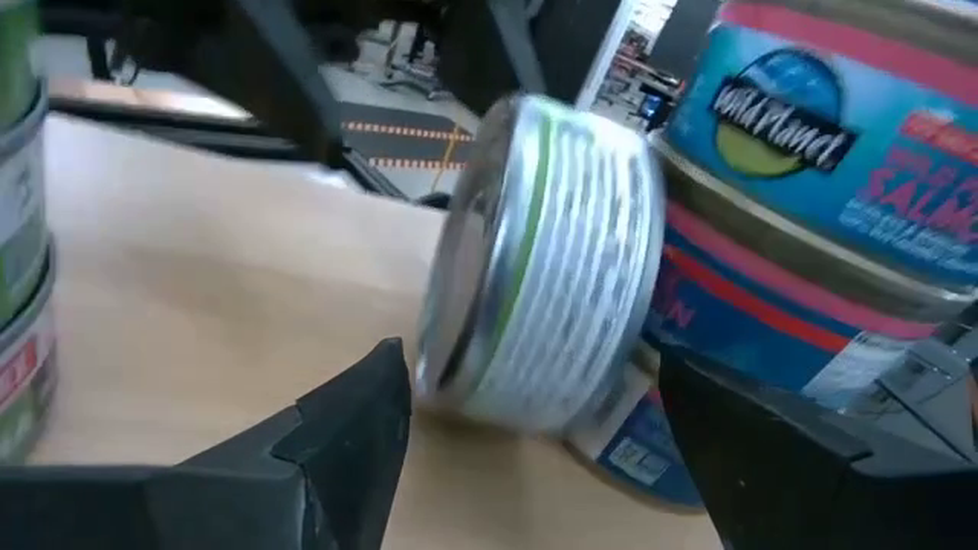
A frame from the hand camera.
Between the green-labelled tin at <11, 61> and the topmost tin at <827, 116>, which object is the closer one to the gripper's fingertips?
the topmost tin
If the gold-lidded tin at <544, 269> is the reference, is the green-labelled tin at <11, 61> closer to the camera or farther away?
closer
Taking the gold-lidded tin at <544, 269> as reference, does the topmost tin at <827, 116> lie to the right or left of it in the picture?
right
